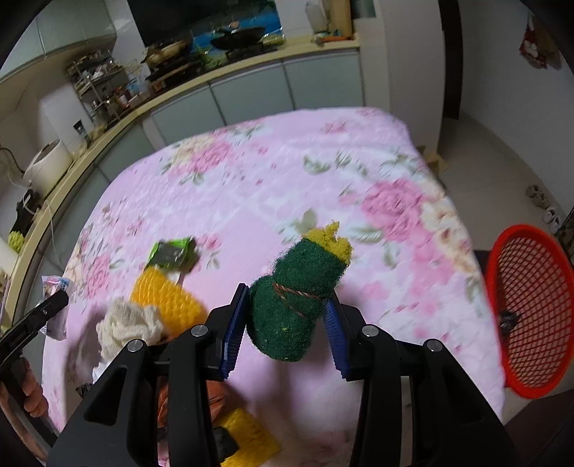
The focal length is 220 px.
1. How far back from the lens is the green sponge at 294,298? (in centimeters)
Roughly 9.5cm.
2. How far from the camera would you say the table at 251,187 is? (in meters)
Looks like 0.267m.
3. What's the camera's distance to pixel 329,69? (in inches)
Depth: 32.7in.
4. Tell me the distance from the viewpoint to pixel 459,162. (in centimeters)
It's 112.6cm away.
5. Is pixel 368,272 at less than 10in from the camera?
Yes.
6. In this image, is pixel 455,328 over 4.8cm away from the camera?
Yes.
